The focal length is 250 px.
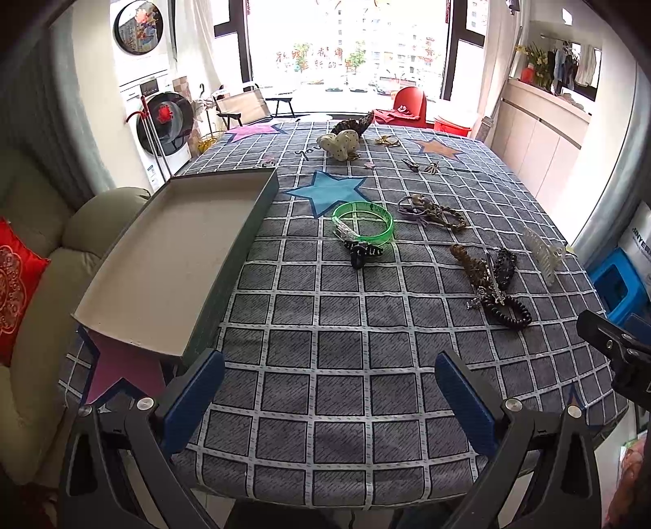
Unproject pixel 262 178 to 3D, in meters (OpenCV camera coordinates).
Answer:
(-0.098, -0.150, 0.346)

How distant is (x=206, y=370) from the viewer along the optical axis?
0.090m

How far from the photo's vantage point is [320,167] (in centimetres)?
40.8

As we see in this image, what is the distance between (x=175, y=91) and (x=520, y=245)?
2.283m

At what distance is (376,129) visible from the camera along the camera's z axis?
0.569 metres

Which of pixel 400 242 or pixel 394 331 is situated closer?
pixel 394 331

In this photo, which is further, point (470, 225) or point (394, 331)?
point (470, 225)

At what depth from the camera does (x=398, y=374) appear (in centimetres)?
18.9

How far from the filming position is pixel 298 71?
1604mm

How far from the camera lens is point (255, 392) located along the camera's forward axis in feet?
0.596

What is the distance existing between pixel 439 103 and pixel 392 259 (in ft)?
7.033

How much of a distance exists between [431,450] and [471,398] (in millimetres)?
119

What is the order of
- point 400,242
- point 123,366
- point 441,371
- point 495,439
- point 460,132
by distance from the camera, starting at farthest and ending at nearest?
point 460,132
point 400,242
point 123,366
point 441,371
point 495,439

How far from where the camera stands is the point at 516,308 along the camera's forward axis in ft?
0.722

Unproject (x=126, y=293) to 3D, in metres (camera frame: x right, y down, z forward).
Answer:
(-0.252, 0.018, 0.240)

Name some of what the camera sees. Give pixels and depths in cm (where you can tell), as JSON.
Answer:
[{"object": "tabletop", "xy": [325, 325], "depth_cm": 22.0}, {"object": "small black clip", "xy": [363, 253], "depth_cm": 25.9}, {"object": "green bangle", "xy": [363, 224]}, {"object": "open shallow box", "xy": [175, 261], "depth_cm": 27.0}]

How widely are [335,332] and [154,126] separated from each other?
187.4cm

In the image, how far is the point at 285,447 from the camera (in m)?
0.153
